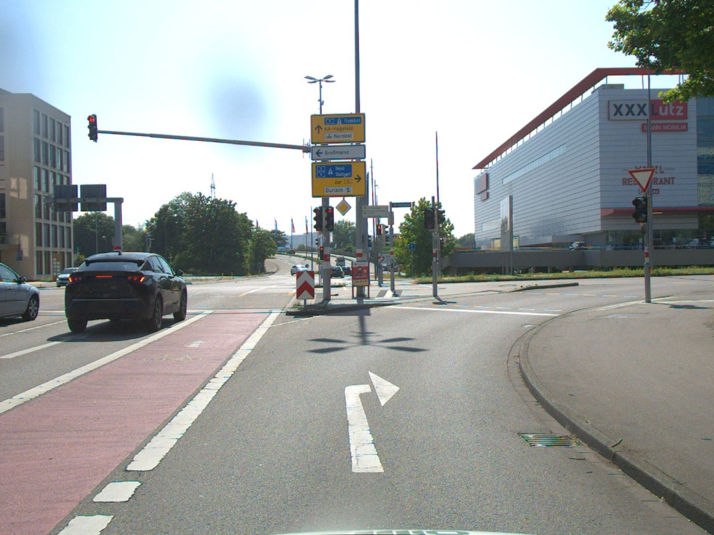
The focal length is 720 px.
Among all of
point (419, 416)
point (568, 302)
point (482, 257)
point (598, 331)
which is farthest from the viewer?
point (482, 257)

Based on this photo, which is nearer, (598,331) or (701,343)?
(701,343)

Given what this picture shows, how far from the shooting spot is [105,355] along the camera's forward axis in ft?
39.6

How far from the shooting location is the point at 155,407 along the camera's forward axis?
7808 millimetres

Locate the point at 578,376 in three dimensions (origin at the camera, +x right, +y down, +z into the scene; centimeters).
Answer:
(277, 130, 895)

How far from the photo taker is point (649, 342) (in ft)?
38.7

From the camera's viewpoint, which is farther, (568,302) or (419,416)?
(568,302)

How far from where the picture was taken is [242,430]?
6836 mm

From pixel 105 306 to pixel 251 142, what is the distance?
11816 millimetres

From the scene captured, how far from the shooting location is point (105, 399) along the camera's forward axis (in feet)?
27.2

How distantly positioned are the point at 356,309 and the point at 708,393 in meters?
14.3

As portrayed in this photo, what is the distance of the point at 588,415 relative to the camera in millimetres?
6882

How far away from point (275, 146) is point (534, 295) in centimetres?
1071

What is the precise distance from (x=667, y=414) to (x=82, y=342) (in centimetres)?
1095

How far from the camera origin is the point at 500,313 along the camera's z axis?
19.6 m

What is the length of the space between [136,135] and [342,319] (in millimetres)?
11780

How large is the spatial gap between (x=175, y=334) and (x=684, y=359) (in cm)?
1005

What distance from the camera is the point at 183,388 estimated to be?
903cm

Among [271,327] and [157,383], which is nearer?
[157,383]

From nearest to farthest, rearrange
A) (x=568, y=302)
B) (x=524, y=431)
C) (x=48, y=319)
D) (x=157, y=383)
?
(x=524, y=431)
(x=157, y=383)
(x=48, y=319)
(x=568, y=302)

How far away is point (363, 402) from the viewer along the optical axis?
8115 millimetres

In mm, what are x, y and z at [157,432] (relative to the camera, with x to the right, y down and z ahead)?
(-1834, 1448, 6684)

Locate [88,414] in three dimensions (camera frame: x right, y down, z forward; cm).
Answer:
(-278, 145, 753)
